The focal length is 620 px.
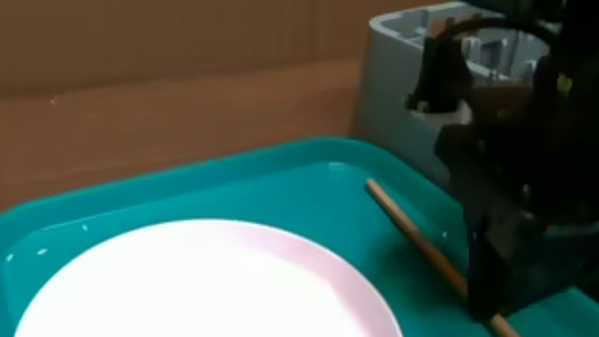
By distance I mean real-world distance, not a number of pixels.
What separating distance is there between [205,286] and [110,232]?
8.4 cm

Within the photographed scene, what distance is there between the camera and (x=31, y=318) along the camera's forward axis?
0.291 meters

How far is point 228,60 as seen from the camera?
0.637 m

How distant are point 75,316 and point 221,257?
91 mm

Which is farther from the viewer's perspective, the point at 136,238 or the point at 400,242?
the point at 400,242

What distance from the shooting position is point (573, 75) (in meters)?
0.255

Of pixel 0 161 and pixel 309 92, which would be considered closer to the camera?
pixel 0 161

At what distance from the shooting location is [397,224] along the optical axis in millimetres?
425

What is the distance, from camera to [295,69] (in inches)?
25.85

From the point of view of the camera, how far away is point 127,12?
0.567m

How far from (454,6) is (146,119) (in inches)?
10.91

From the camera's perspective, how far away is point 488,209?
279mm

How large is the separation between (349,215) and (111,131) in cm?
22.0

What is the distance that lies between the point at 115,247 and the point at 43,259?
56 mm

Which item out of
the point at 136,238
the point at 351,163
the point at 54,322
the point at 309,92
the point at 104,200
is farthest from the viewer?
the point at 309,92

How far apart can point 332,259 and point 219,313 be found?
7.0cm

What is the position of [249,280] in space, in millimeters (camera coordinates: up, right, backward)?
(-63, -29, -354)

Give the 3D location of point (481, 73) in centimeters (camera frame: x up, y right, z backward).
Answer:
(5.9, 11.1, -40.3)

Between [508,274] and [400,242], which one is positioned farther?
[400,242]

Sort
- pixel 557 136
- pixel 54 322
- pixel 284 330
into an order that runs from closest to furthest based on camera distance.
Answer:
pixel 557 136
pixel 54 322
pixel 284 330

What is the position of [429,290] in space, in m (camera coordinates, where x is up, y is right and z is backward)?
(-0.070, 0.073, -0.373)

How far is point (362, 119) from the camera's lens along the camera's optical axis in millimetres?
505

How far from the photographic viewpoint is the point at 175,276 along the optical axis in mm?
349
